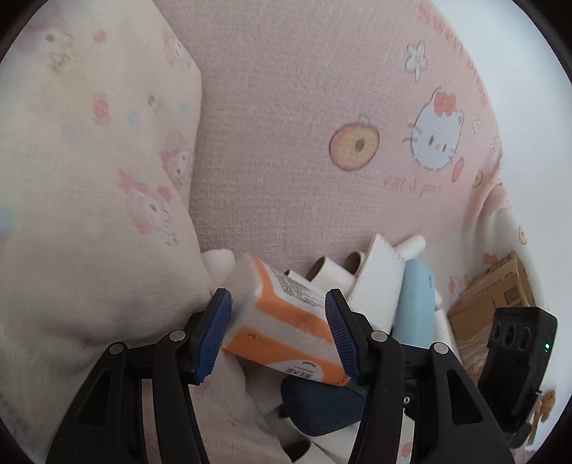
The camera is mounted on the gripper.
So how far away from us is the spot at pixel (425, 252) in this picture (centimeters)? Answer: 42.5
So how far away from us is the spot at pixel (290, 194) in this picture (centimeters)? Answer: 24.2
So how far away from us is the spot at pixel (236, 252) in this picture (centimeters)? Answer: 25.7
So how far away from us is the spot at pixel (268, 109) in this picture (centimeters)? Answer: 18.2
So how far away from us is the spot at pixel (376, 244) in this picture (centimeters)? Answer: 29.3
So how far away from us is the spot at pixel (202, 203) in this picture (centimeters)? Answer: 21.4
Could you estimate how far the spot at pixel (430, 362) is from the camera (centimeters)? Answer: 5.8
